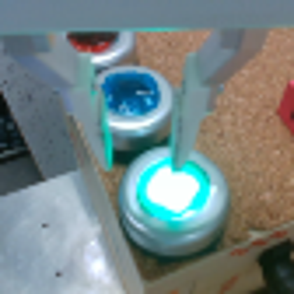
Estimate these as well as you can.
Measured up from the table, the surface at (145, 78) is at 43 mm.
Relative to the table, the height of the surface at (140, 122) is 39 mm.
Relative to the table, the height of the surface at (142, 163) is 38 mm.
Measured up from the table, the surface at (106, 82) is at 45 mm.
